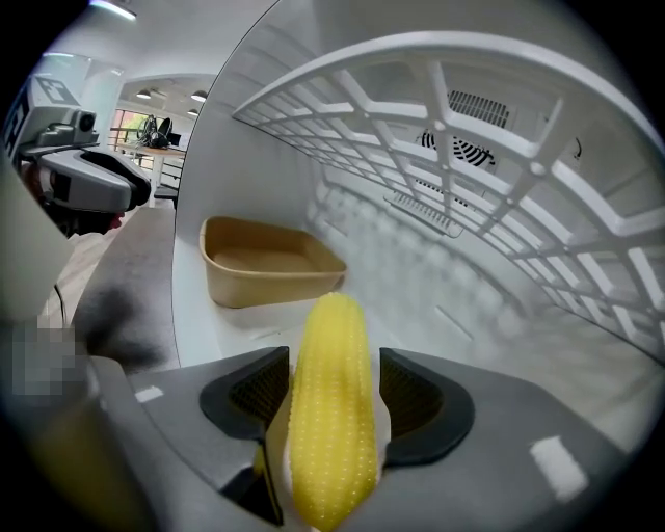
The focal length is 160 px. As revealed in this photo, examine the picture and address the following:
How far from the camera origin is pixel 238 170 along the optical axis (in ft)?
0.56

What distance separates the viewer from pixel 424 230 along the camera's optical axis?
171 millimetres

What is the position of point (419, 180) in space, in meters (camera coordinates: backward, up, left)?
(-0.095, 0.061, -0.061)

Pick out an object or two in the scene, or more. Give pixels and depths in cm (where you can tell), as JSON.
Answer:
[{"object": "corn", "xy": [330, 417]}, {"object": "wire shelf", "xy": [468, 136]}, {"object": "tray", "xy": [265, 265], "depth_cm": 20.7}]

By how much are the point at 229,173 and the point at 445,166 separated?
0.23m

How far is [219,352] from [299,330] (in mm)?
73

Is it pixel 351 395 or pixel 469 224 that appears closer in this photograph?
pixel 351 395

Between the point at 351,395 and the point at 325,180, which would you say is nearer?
the point at 351,395

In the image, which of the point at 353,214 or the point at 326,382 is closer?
the point at 326,382

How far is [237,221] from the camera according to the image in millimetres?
181

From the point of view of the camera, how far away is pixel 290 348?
128mm

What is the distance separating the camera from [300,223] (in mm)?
296

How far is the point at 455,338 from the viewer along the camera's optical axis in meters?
0.14

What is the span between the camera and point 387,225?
0.20 metres

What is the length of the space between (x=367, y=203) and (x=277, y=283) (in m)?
0.17

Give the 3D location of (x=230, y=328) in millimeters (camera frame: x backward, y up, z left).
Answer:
(-114, -53, 87)

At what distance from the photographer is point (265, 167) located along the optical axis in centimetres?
19.2

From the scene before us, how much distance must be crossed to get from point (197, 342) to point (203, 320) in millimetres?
21
